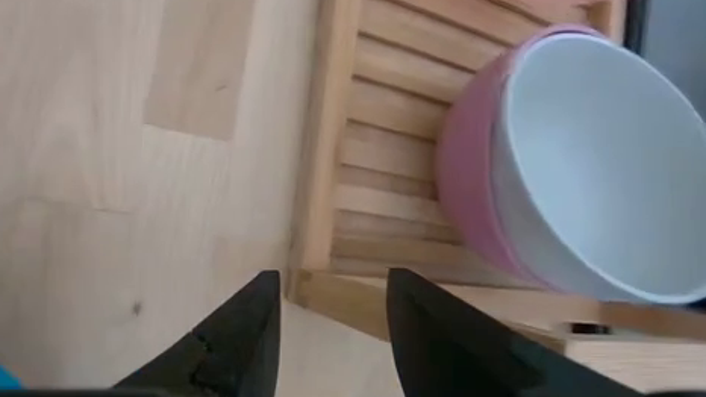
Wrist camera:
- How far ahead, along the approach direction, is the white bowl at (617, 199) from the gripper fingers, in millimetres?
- Close to 183 mm.
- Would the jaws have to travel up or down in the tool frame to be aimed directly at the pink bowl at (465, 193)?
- Go down.
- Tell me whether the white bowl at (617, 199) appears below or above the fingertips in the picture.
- In the picture, the white bowl at (617, 199) is above the fingertips.
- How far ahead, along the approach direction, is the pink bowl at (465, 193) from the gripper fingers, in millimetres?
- Close to 153 mm.
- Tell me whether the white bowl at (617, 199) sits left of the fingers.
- No.
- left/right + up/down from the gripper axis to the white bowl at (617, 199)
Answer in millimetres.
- You'd move 192 mm right and 45 mm down.
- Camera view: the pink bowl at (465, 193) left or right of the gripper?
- Right, that's it.
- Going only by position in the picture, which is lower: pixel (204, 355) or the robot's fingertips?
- Pixel (204, 355) is lower in the picture.
